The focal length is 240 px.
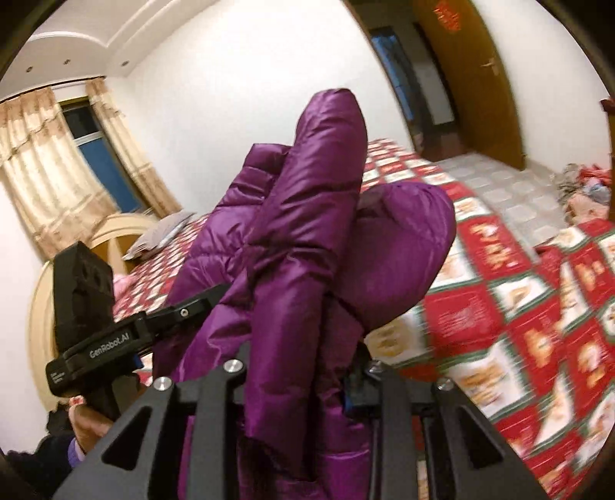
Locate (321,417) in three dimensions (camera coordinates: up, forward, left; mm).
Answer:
(-60, 77, -8)

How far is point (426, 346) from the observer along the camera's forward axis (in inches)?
8.20

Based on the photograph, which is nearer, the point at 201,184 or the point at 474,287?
the point at 474,287

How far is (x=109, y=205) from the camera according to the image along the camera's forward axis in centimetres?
139.7

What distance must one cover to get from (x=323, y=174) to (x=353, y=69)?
2.23 m

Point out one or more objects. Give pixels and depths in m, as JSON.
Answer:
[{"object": "pillow", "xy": [161, 234], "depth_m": 1.373}, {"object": "jacket", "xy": [307, 230], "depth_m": 0.082}]

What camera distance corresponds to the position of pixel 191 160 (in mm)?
2001

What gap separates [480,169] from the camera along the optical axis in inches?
65.95

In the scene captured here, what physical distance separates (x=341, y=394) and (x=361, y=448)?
1.09 inches

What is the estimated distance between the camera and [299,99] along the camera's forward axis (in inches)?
67.80

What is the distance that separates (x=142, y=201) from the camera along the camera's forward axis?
1783mm

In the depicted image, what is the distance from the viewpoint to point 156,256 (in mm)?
1319

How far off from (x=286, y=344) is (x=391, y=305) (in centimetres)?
5.3

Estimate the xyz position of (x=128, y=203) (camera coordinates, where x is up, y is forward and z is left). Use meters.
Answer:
(0.525, 1.680, 1.573)

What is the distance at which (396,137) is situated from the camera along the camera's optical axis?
5.970 feet

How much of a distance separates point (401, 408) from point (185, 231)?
161.5 cm

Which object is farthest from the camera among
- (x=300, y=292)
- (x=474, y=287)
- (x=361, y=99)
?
(x=361, y=99)

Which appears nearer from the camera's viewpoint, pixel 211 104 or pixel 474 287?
pixel 474 287
